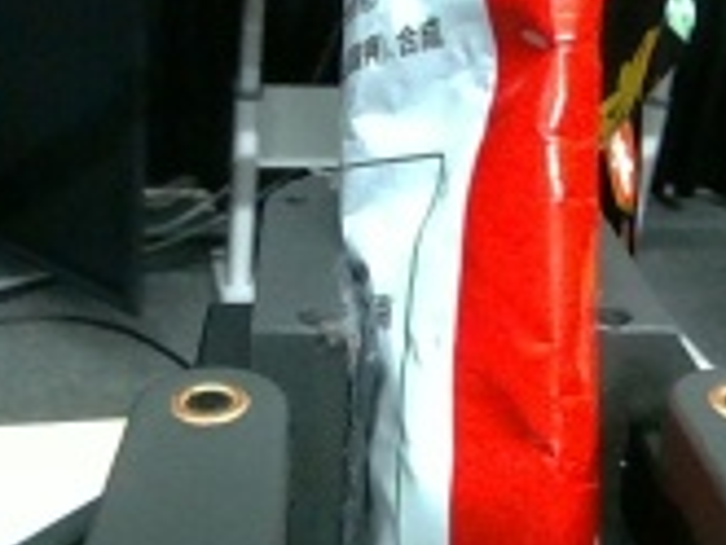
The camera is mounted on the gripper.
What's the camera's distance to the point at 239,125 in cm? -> 157.7 cm
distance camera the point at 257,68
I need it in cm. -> 153.1 cm
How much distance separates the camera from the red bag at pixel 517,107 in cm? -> 7.3 cm
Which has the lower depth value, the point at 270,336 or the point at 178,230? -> the point at 270,336
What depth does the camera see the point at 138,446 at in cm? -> 6.9 cm
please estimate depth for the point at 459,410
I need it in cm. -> 7.7 cm
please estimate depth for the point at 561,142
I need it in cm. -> 7.2 cm
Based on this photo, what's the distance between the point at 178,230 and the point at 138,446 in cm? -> 181.1 cm
